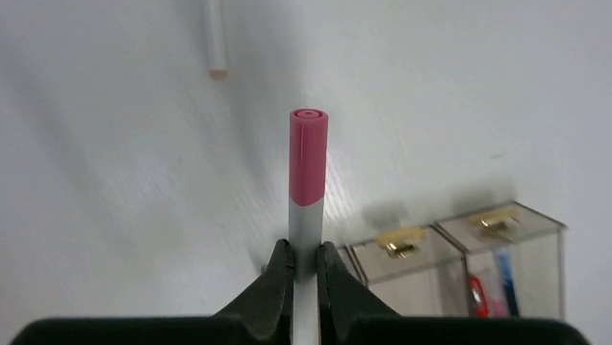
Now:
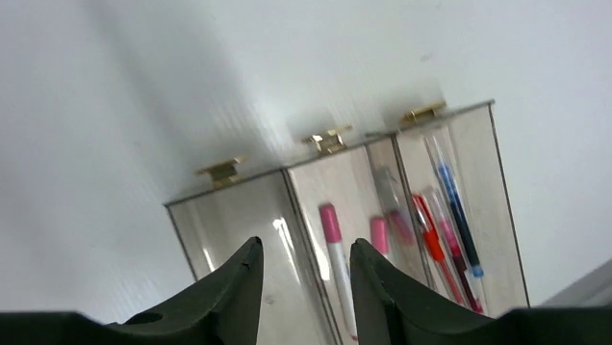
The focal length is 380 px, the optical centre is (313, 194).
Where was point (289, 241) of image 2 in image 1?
hidden
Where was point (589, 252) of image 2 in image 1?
out of view
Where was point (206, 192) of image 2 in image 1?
hidden
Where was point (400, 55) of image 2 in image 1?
[479, 151]
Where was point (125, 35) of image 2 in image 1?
[223, 131]
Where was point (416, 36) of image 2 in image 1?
[497, 133]
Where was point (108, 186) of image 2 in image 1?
[201, 259]
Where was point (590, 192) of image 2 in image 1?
out of view
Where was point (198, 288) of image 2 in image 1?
on the gripper
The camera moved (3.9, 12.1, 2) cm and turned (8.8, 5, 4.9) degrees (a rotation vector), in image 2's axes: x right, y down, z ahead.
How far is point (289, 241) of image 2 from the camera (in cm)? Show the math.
Same point in image 1: hidden, so can't triangulate
Estimated depth ~ 32.1 cm
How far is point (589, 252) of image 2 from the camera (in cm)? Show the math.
Same point in image 1: out of view, so can't triangulate
Estimated depth ~ 38.6 cm
